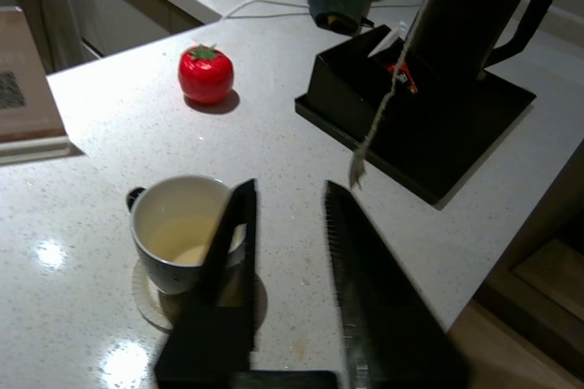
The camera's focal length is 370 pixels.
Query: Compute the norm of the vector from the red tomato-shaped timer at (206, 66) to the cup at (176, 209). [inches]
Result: 9.6in
